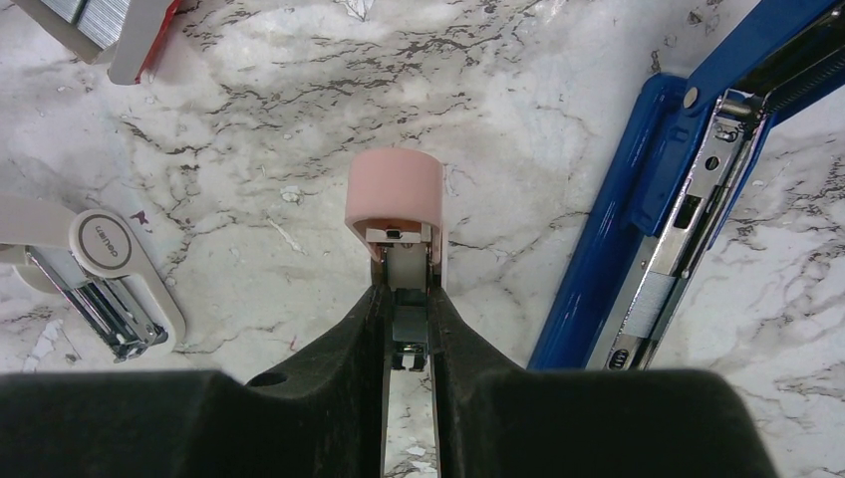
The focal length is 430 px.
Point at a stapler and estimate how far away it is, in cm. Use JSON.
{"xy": [705, 117], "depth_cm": 11.8}
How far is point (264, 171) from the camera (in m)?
0.158
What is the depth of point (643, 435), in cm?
3.0
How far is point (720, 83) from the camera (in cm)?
11.1
